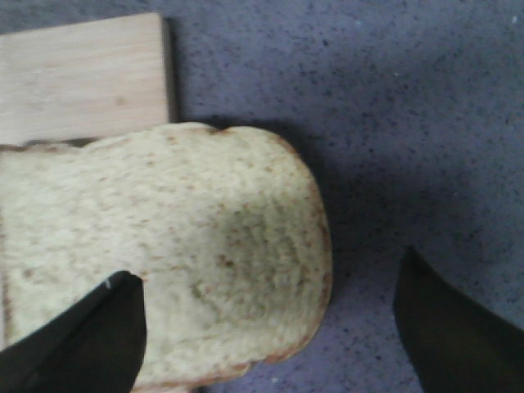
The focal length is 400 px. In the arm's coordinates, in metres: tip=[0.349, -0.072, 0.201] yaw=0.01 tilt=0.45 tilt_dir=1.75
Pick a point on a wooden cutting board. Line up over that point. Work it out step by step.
Wooden cutting board: at (82, 78)
Where the gripper would land: (280, 270)
Offset right in the picture ≈ -0.099 m
Offset up in the picture ≈ 0.096 m
Picture right, in the arm's axes = (cos(yaw), sin(yaw)) = (cos(0.01), sin(0.01)) = (1.000, 0.010)
Picture up, in the arm's axes = (-sin(yaw), cos(yaw)) = (-0.010, 1.000)
Move = offset right × picture right + offset up × picture up = -0.099 × (1.000, 0.010) + 0.096 × (-0.010, 1.000) = (-0.100, 0.095) m
Target = tip + move = (0.349, -0.072) + (-0.100, 0.095) = (0.249, 0.023) m
Length of the move = √((-0.100)² + 0.095²) = 0.138 m
Lined up to begin with (within 0.02 m)? 0.138 ≥ 0.02, so no
